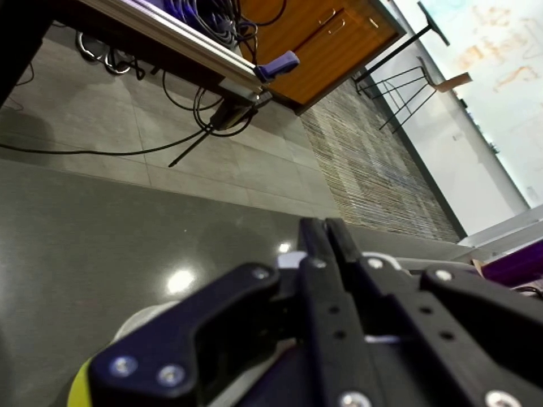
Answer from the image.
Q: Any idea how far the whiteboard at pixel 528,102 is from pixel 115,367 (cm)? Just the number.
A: 536.0
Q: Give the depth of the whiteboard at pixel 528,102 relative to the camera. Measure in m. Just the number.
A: 4.548
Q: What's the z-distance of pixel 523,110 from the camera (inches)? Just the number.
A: 180.3
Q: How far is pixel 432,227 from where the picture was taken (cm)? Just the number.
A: 457.8
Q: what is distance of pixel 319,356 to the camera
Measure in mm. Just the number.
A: 79
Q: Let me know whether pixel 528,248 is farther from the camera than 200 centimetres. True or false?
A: false
